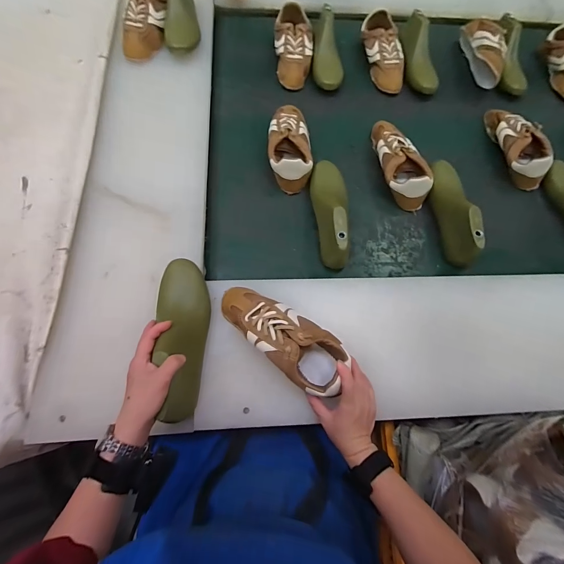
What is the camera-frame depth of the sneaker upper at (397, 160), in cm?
69.1
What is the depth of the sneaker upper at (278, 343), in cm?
48.1
